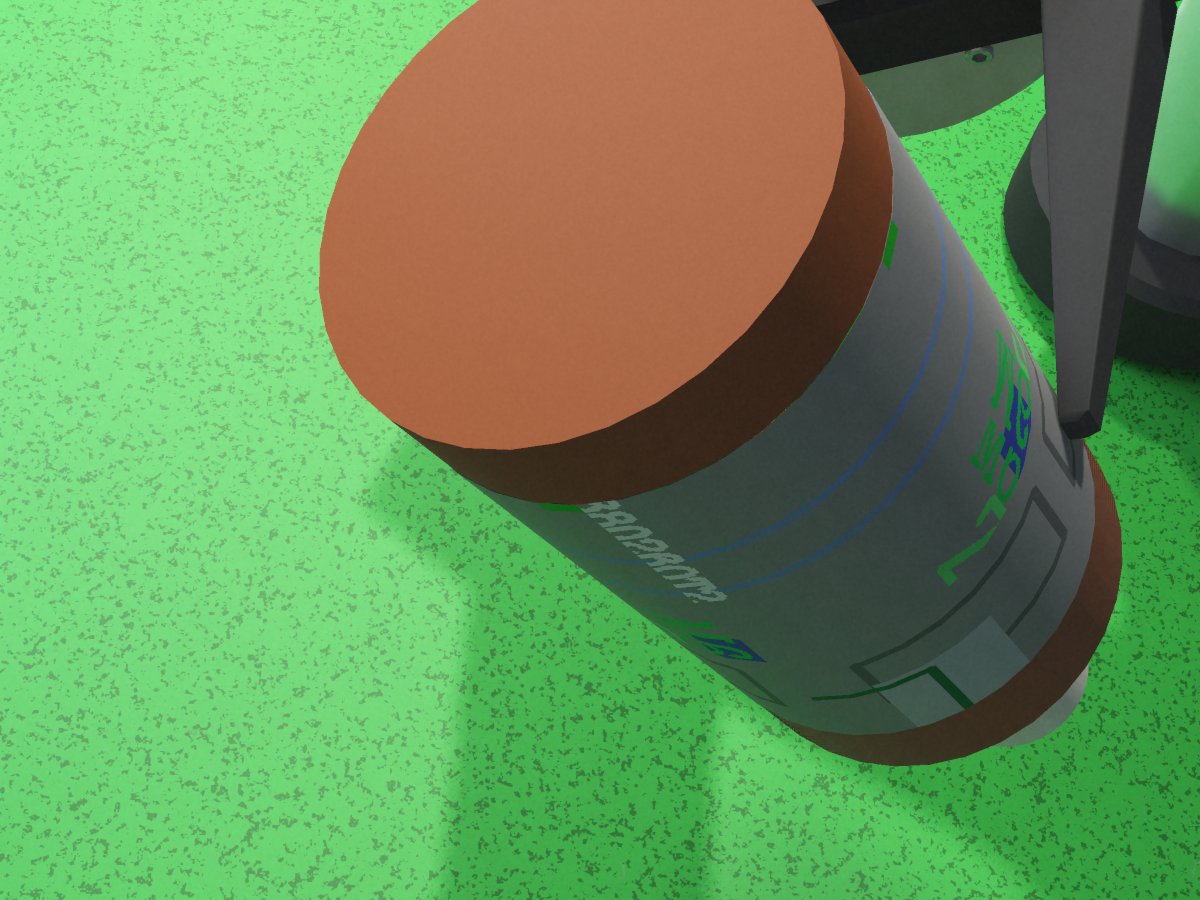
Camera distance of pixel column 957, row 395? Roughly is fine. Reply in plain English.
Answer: The z-distance from the camera to pixel column 957, row 395 is 226 millimetres.
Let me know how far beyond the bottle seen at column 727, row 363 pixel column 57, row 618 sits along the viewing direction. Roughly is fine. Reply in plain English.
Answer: The difference in camera distance, pixel column 57, row 618 minus the bottle seen at column 727, row 363, is 309 millimetres.
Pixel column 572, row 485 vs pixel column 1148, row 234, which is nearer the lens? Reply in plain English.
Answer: Of pixel column 1148, row 234 and pixel column 572, row 485, the one nearer the lens is pixel column 572, row 485.
